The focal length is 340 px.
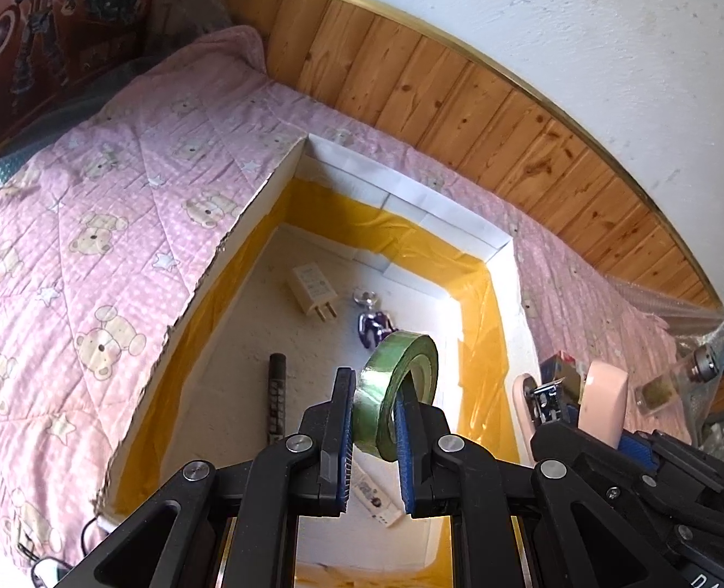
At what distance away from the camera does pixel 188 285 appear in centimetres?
28.0

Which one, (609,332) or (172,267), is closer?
(172,267)

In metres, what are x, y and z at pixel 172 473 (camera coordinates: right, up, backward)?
(-0.136, -0.128, -0.187)

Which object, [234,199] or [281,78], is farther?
[281,78]

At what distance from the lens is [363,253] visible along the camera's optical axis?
363 mm

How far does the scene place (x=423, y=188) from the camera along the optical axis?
289 mm

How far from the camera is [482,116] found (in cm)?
52.9

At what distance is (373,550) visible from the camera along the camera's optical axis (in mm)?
209

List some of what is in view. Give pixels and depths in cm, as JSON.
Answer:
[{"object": "black marker", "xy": [276, 399], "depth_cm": 24.3}, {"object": "box", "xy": [501, 257], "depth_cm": 31.3}, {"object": "small white stick", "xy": [378, 499], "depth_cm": 23.0}]

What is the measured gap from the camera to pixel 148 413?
137mm

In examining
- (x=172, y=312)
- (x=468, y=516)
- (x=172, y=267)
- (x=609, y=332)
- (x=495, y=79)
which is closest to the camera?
(x=468, y=516)

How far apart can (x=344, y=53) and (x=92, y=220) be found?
504 millimetres

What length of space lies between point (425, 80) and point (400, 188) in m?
0.369

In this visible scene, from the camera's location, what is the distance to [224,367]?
252mm

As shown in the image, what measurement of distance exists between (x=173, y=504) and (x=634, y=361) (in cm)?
79.6

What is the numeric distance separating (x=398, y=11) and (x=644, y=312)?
3.078 feet

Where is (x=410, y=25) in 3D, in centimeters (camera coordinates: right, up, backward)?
(8.0, 46.2, -43.8)

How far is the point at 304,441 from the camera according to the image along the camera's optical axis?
82mm
